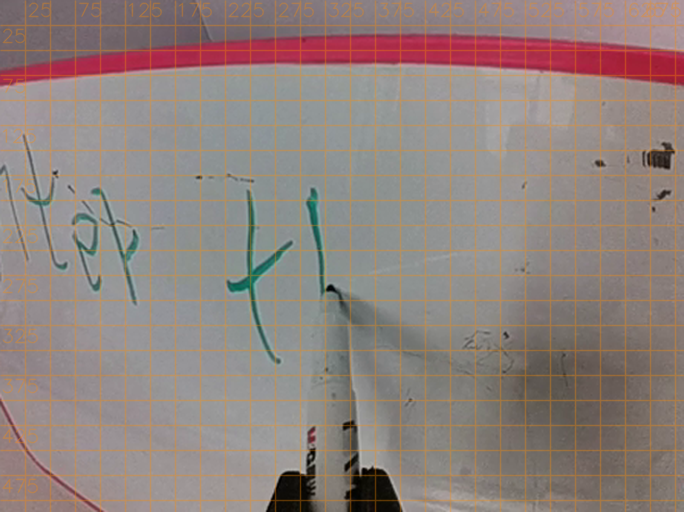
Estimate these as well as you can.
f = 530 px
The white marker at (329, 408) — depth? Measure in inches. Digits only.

4.0

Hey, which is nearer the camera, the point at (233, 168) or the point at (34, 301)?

point at (233, 168)

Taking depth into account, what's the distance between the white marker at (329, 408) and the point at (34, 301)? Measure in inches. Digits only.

7.4

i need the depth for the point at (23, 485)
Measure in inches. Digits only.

14.3

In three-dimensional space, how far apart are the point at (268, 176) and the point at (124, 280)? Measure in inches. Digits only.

3.2

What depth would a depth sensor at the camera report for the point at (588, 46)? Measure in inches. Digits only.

3.2

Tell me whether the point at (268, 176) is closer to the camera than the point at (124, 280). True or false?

true

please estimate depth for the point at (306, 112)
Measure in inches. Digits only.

4.5

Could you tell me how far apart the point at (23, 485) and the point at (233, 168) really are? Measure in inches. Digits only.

15.8

